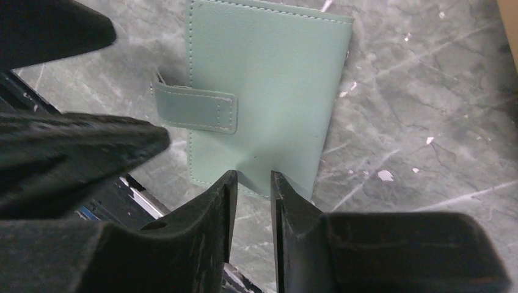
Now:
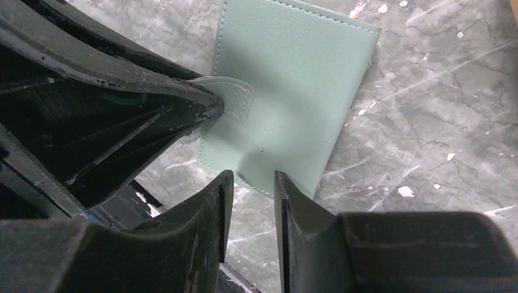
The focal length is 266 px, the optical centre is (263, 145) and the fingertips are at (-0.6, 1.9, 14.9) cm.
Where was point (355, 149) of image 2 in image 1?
[336, 133]
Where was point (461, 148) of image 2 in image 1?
[440, 132]
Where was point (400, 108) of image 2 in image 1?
[381, 91]
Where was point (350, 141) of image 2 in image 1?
[331, 125]
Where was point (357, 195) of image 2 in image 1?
[337, 178]
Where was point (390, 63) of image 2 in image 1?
[371, 43]
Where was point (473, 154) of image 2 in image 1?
[452, 137]
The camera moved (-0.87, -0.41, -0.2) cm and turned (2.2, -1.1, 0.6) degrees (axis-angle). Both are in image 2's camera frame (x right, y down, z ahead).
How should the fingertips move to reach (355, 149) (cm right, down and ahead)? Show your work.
Match in image 1: (336, 133)
Lens distortion: small
Corrected for the turn = (336, 133) rotated by (-2.2, 1.1, -0.6) degrees = (341, 142)
Disparity in x = 341 - 355 = -14 px
Pixels from centre = 341 - 263 = 78 px
Depth = (focal length * move right - pixels from centre * move ahead) / disparity = (266 * (-0.87) - 78 * (-0.2)) / (-14) = (-231.42 - (-15.6)) / (-14) = -215.82 / (-14) = 15.4 cm
Right of the camera = (x - centre x) * depth / focal length = (355 - 263) * 15.4 / 266 = 5.3 cm
Down from the camera = (y - centre y) * depth / focal length = (149 - 145) * 15.4 / 266 = 0.2 cm
From the fingertips = (right, down, depth) - fingertips = (5.3, 0.2, 15.4) - (-0.6, 1.9, 14.9) = (5.9, -1.7, 0.5) cm
Would the fingertips close on that exact spot? no
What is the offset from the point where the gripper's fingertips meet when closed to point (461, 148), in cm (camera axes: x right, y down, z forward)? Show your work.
Match in image 1: (440, 132)
Lens distortion: small
Corrected for the turn = (440, 132) rotated by (-2.2, 1.1, -0.6) degrees = (447, 140)
Disparity in x = 447 - 461 = -14 px
Pixels from centre = 447 - 263 = 184 px
Depth = (focal length * move right - pixels from centre * move ahead) / disparity = (266 * (-0.87) - 184 * (-0.2)) / (-14) = (-231.42 - (-36.8)) / (-14) = -194.62 / (-14) = 13.9 cm
Right of the camera: about 10.5 cm
Down from the camera: about 0.2 cm
From the fingertips = (right, down, depth) - fingertips = (10.5, 0.2, 13.9) - (-0.6, 1.9, 14.9) = (11.1, -1.7, -1.0) cm
Would the fingertips close on that exact spot? no
